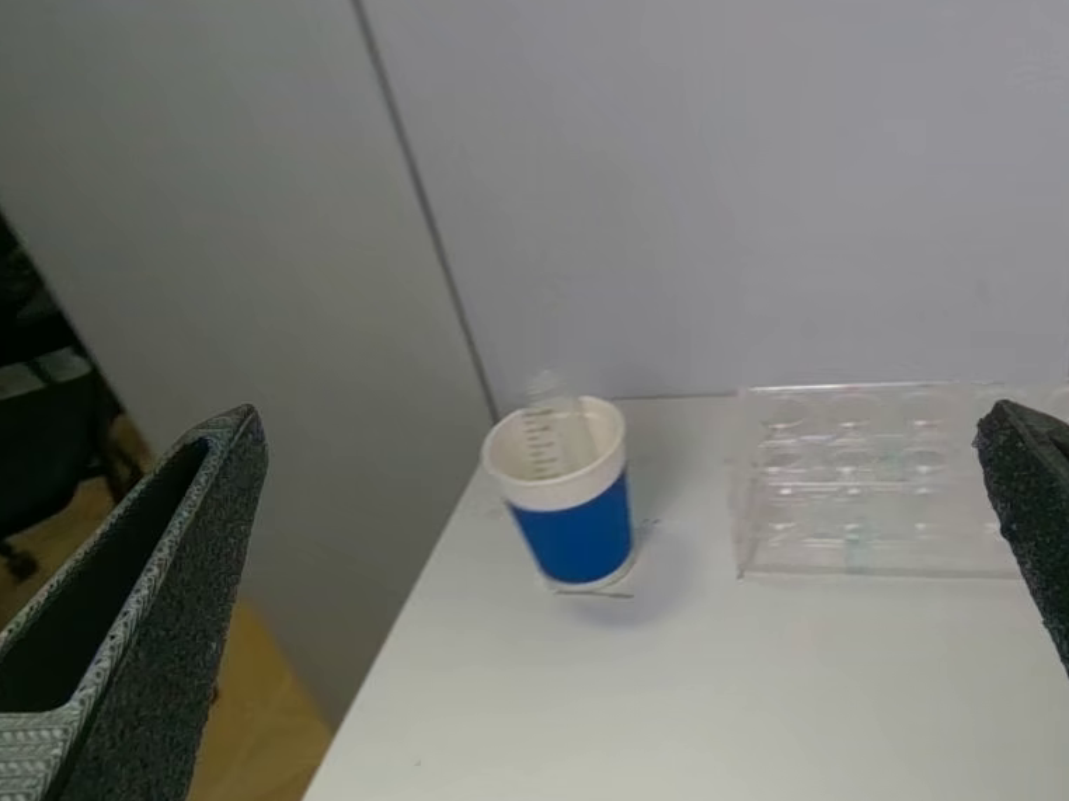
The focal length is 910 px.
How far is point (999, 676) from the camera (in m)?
0.43
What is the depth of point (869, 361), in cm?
60.0
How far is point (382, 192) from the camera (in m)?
0.63
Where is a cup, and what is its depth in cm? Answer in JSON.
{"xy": [570, 509], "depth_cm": 49.1}
